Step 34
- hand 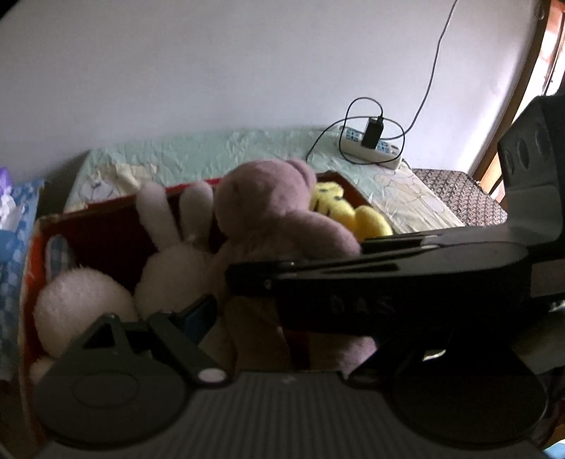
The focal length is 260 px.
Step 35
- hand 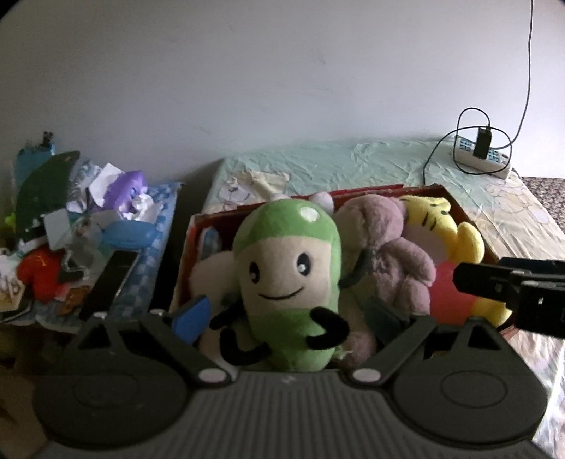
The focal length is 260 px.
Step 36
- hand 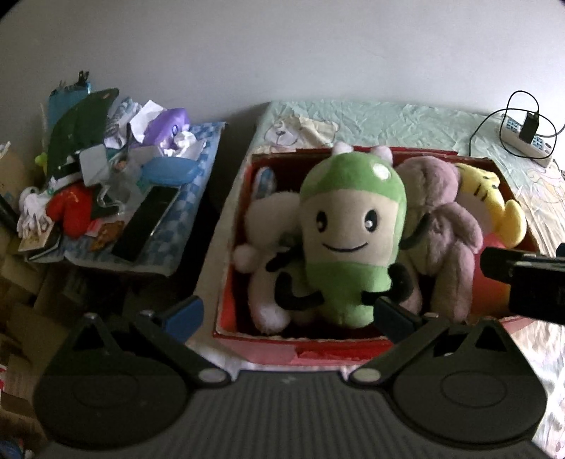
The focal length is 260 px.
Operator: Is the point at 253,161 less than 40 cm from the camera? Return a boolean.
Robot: true
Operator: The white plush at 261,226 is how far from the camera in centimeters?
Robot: 21.3 cm
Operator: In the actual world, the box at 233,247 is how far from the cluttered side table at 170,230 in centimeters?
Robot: 25.9 cm
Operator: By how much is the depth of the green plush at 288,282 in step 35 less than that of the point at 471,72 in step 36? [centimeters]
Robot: 28.1 cm
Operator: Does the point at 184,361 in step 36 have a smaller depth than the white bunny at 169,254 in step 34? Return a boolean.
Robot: true
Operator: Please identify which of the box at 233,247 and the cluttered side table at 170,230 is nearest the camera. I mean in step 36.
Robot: the box
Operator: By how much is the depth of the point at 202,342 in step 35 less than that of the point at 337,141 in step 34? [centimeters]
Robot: 45.2 cm
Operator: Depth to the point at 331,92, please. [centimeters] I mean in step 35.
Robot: 55.1 cm
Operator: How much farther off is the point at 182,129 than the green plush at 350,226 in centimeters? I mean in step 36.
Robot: 39.7 cm
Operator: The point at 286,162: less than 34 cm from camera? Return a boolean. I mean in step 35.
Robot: false
